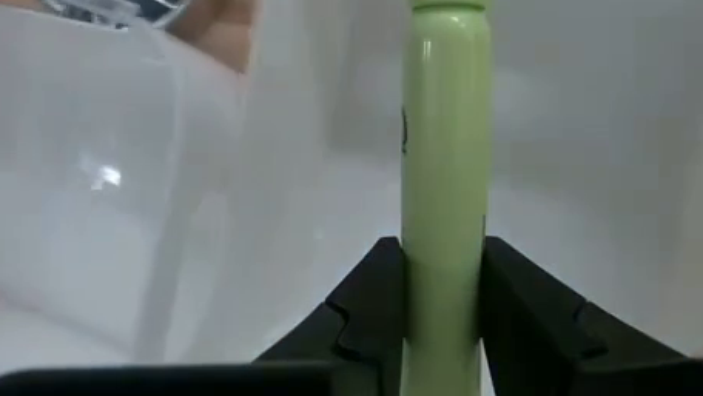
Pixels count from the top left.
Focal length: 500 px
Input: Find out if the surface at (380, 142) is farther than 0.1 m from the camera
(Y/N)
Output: Y
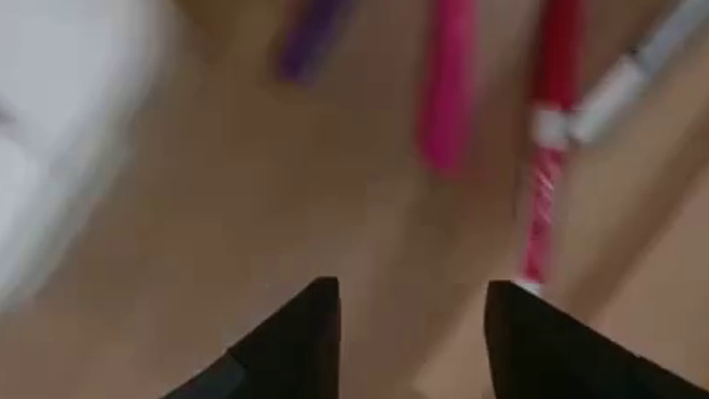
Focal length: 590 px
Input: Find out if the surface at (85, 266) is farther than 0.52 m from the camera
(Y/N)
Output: N
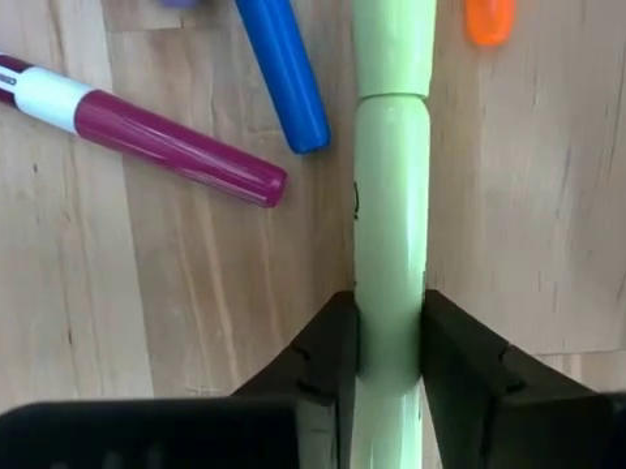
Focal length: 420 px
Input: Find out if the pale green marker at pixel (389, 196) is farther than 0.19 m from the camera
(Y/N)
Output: N
